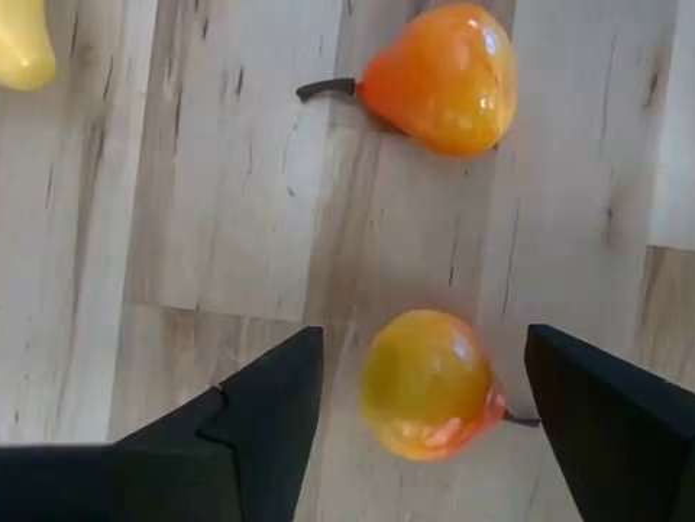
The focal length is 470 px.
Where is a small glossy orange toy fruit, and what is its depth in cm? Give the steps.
Pixel: (426, 383)
Opposite edges: (392, 321), (457, 450)
Span in the image = √((457 - 392)² + (450 - 321)²) = 144 px
Physical span ≈ 3.1 cm
Distance = focal length × physical span / span in the image = 470 × 3.1 / 144 = 10.1 cm
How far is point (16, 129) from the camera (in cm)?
11.0
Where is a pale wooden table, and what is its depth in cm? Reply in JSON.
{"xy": [177, 218], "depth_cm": 11.4}
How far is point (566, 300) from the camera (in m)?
0.124
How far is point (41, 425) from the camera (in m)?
0.112
